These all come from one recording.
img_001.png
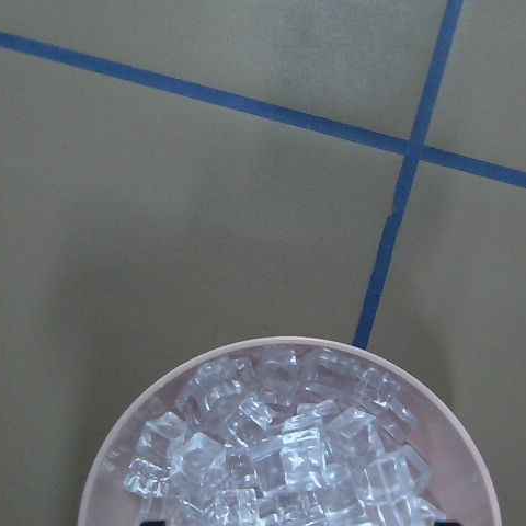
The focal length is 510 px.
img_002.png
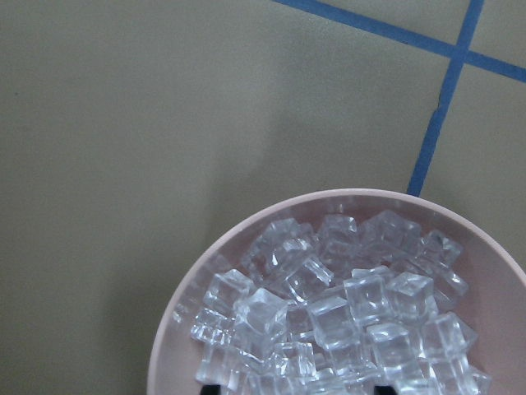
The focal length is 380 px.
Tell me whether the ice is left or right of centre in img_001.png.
right
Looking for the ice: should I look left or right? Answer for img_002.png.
right
